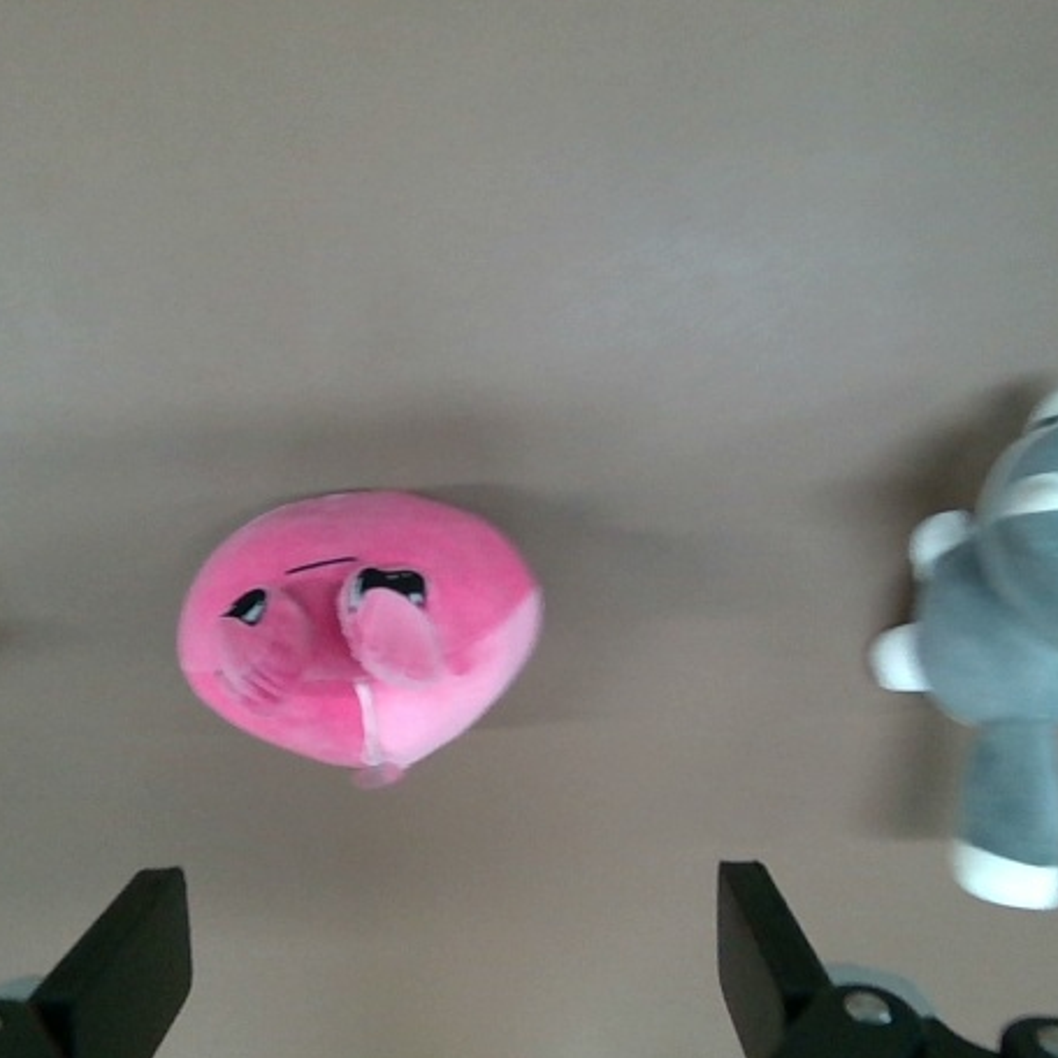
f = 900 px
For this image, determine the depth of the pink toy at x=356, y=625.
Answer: 37 centimetres.
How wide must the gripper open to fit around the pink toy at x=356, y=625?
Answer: 17 centimetres.
